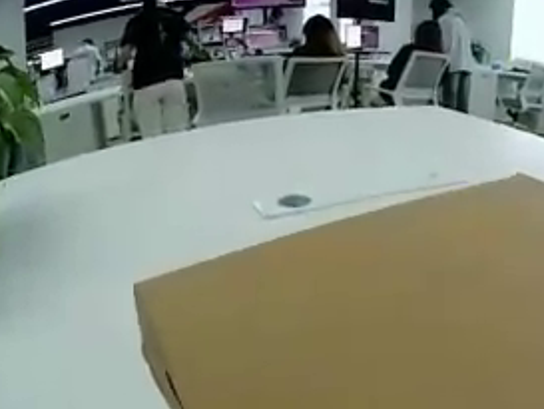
**Question:** How big is the depth gap between the point at (268, 58) and the point at (457, 262)?
A) 5.043 m
B) 3.117 m
C) 1.927 m
D) 1.191 m
**Answer:** C)

**Question:** Could you estimate how much farther the point at (188, 132) is from the camera than the point at (421, 398)?
A) 0.498 m
B) 0.888 m
**Answer:** B)

**Question:** From where this photo was taken, how far away is the point at (291, 272)?
A) 0.173 m
B) 0.283 m
**Answer:** A)

**Question:** the point at (307, 390) vs the point at (82, 170), which is further away
A) the point at (307, 390)
B) the point at (82, 170)
**Answer:** B)

**Question:** Estimate the real-world distance between the point at (457, 262) and the point at (82, 170).
A) 0.805 m
B) 1.395 m
**Answer:** A)

